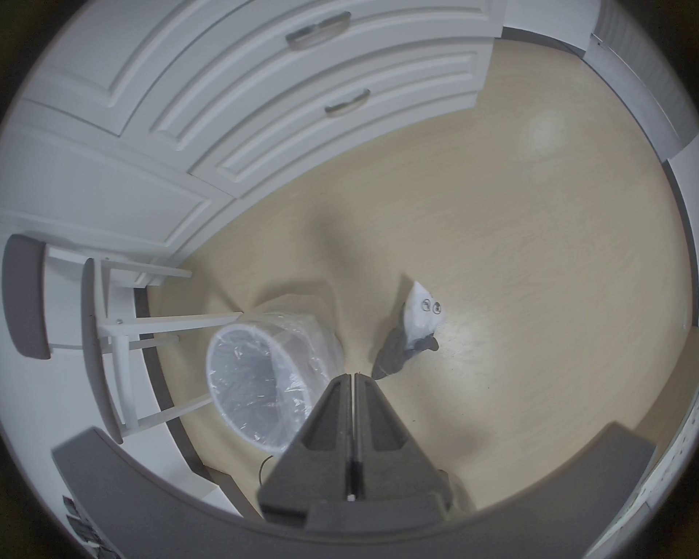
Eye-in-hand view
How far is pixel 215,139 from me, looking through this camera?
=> I'd say 11.2in.
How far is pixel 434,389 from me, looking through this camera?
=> I'd say 15.6in.
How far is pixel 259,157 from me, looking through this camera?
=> I'd say 15.6in.
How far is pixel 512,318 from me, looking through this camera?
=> I'd say 14.1in.
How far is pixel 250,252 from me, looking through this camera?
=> I'd say 22.3in.
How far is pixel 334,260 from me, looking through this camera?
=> I'd say 19.1in.
